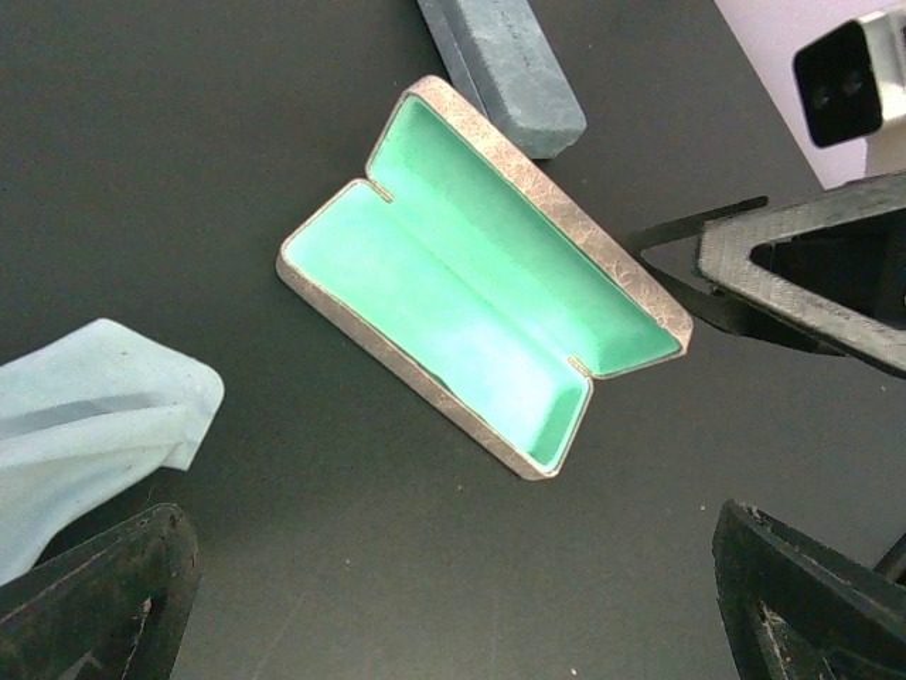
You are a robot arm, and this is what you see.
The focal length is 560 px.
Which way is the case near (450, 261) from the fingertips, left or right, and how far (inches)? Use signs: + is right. -0.2
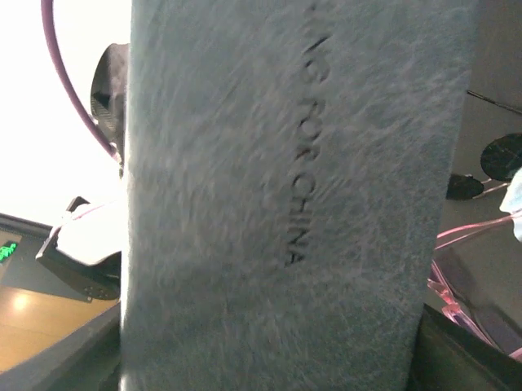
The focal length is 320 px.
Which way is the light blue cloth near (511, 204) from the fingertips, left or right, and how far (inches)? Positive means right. 8.9
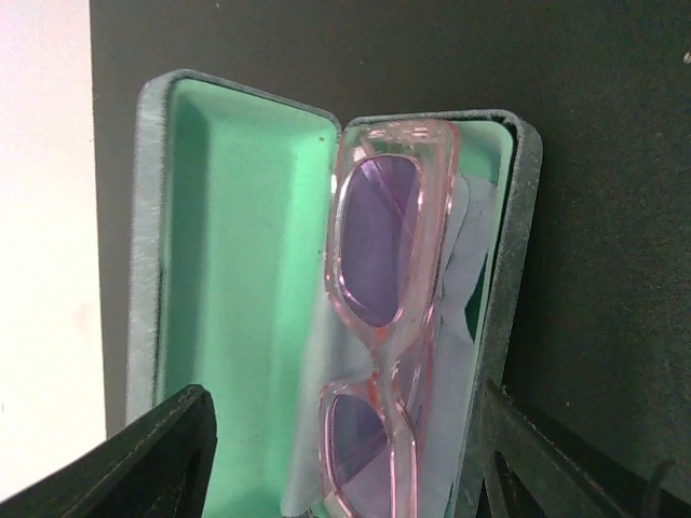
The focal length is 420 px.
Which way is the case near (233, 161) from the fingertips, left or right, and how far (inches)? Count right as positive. -1.4
